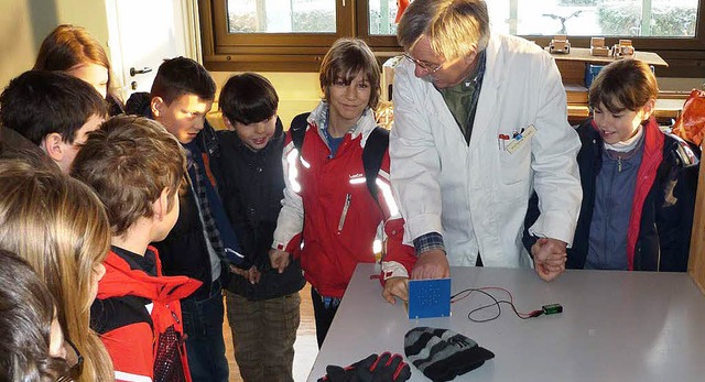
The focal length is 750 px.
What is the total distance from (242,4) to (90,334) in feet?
14.9

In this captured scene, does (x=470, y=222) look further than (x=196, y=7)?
No

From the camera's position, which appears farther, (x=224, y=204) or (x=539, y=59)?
(x=224, y=204)

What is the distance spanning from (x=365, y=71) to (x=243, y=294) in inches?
33.0

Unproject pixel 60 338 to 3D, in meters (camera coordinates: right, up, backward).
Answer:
(-0.35, -0.18, -0.89)

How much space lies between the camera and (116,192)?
1.54 meters

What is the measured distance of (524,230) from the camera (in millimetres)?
2115

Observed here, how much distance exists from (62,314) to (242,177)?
1364 millimetres

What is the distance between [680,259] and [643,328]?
0.58 meters

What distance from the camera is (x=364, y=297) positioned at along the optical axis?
1895mm

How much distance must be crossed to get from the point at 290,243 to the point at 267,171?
10.0 inches

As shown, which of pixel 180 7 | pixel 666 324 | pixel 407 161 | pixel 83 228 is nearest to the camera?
pixel 83 228

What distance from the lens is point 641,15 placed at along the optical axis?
5.10 metres

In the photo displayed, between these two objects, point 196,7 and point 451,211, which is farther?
point 196,7

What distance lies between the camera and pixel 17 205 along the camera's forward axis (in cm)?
108

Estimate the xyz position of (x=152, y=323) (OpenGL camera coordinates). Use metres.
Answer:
(-0.39, -0.26, -1.45)

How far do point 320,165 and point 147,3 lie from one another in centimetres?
282

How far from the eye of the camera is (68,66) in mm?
2453

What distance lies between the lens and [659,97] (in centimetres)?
414

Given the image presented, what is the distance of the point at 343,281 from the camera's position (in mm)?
2225

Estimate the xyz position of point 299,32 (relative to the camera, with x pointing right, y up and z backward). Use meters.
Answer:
(-0.39, 1.14, -5.39)

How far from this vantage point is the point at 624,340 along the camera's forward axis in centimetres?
165

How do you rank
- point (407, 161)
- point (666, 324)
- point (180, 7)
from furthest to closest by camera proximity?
point (180, 7) > point (407, 161) > point (666, 324)
